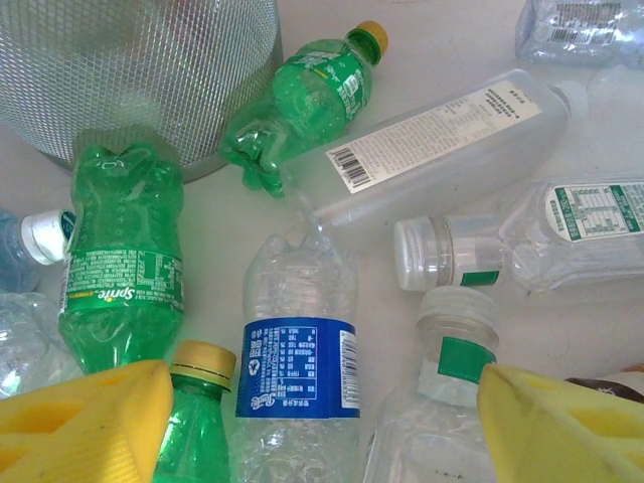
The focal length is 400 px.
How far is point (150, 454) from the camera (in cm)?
8.5
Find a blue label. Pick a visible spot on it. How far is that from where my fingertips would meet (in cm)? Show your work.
Where the fingertips would meet: pixel (325, 382), depth ≈ 9.4 cm
Blue label: pixel (300, 347), depth ≈ 16.9 cm
Forward = object depth - fingertip depth = 16.9 - 9.4 = 7.5 cm
Right of the fingertips ≈ -1.0 cm
Down from the fingertips ≈ 1.2 cm
Distance = √(forward² + right² + down²) = √(7.5² + (-1.0)² + 1.2²) = 7.7 cm
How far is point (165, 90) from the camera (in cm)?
22.2
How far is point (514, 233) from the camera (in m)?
0.198
